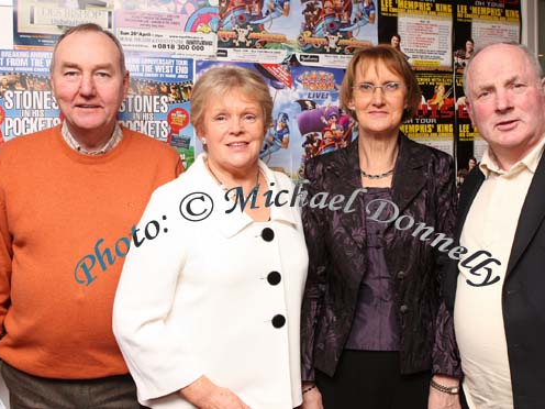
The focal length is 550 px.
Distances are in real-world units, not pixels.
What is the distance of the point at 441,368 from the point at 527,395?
27cm

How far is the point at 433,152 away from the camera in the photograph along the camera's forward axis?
173 centimetres

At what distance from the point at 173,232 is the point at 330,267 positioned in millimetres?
527

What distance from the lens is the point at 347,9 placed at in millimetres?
2103

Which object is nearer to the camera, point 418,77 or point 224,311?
point 224,311

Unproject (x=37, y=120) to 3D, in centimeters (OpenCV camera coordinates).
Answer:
(-77, -28, 185)

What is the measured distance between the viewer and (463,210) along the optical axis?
1.65 meters

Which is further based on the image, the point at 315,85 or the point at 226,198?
the point at 315,85

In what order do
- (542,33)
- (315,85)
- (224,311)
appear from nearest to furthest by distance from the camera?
1. (224,311)
2. (315,85)
3. (542,33)

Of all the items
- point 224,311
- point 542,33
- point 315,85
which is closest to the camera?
point 224,311

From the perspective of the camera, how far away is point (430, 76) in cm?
225

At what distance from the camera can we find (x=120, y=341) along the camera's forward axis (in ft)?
4.57

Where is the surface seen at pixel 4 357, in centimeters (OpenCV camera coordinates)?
(-77, 44, 161)

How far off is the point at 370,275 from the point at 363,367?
27cm

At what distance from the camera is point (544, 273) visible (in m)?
1.33

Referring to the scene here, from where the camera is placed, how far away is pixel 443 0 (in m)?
2.27

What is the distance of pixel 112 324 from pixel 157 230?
285mm

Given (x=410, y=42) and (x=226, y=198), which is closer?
(x=226, y=198)

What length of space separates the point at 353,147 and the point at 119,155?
2.39 feet

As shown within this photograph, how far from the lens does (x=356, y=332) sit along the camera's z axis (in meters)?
1.62

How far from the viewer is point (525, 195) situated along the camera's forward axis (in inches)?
56.3

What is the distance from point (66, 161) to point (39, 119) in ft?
1.07

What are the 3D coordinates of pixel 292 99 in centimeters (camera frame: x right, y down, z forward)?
(8, -39, 205)
